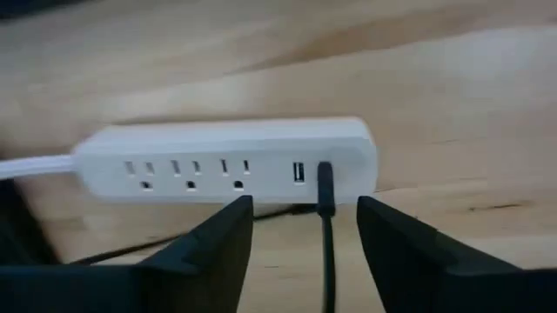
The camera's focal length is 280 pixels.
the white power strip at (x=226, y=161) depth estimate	16.4 cm
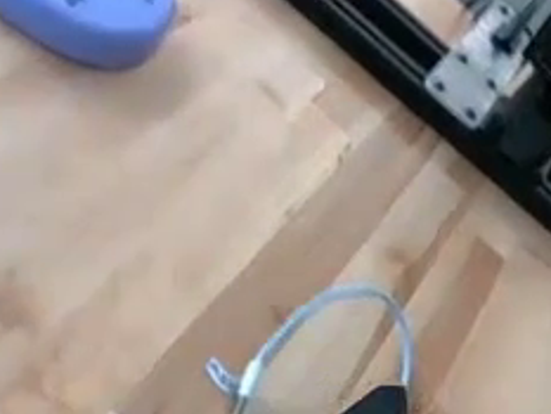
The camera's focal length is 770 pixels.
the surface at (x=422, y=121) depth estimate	57.2 cm
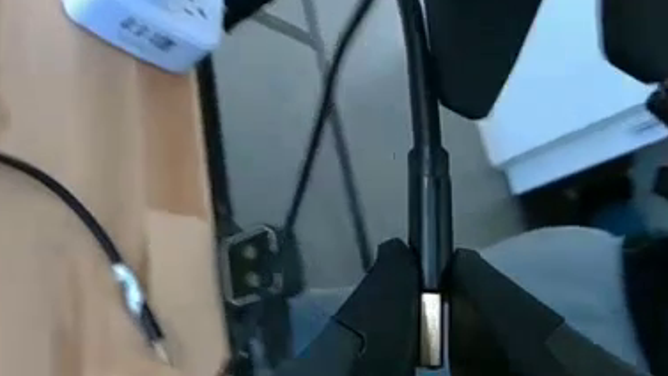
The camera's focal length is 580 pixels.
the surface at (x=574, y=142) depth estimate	315.1 cm
